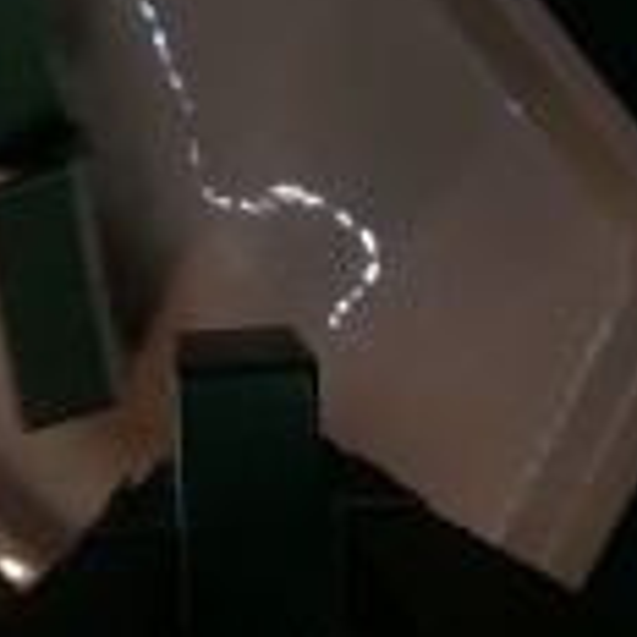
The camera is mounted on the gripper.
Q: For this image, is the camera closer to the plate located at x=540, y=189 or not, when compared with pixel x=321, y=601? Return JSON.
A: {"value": false}
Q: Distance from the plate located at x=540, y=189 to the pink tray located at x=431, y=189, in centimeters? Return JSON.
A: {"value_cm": 2.6}
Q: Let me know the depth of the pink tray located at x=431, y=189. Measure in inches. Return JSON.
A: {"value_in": 8.1}
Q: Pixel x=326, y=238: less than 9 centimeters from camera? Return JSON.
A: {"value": false}
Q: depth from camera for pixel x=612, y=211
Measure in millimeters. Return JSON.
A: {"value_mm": 213}
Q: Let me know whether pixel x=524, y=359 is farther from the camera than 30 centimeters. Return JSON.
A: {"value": false}
